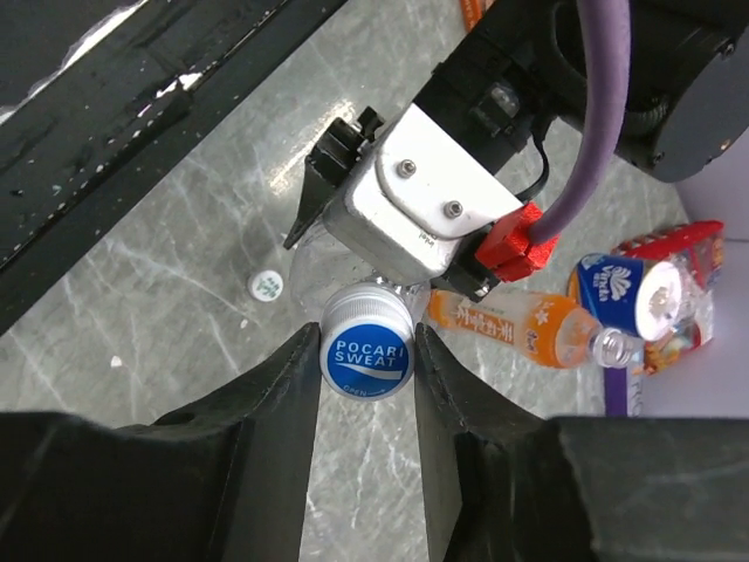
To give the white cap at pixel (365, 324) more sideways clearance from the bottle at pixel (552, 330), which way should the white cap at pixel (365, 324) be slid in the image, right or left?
left
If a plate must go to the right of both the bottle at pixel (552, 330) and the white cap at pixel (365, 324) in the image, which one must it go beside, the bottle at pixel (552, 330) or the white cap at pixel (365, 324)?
the bottle
